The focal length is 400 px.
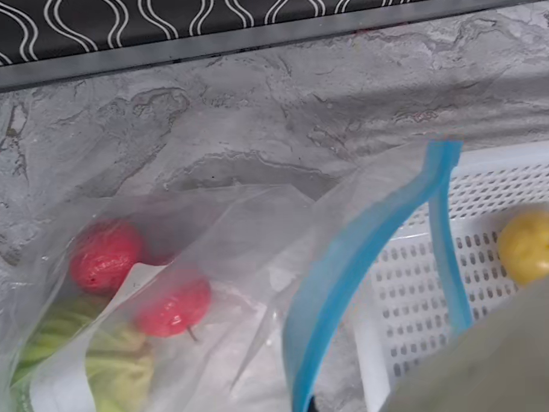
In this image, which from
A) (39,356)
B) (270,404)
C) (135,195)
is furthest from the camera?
(135,195)

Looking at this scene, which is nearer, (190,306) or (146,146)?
(190,306)

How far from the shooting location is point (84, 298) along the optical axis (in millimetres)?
320

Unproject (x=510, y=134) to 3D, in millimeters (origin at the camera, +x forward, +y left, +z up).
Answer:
(415, -253, 71)

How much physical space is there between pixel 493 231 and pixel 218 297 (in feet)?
0.892

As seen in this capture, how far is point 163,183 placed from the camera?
1.263 feet

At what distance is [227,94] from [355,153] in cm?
13.8

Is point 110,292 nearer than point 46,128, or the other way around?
point 110,292

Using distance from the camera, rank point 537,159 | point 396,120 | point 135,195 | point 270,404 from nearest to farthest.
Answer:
point 537,159 < point 270,404 < point 135,195 < point 396,120

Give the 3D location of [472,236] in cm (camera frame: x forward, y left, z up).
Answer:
(38.1, -19.4, -2.7)

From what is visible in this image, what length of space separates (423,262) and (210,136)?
0.232 m

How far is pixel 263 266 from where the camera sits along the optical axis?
37.1 centimetres

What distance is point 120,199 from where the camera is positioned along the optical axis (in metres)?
0.379

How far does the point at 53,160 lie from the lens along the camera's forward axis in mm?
385

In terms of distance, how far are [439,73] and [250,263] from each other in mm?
277

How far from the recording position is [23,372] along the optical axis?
27.1 centimetres

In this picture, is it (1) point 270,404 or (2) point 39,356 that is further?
(1) point 270,404

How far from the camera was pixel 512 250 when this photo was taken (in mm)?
340

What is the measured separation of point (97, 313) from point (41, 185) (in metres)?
0.139

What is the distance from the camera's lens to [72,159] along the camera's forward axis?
386mm

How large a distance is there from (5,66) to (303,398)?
46.4 centimetres

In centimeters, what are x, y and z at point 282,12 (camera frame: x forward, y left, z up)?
(44.7, -1.1, 19.7)

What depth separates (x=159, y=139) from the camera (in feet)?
1.294
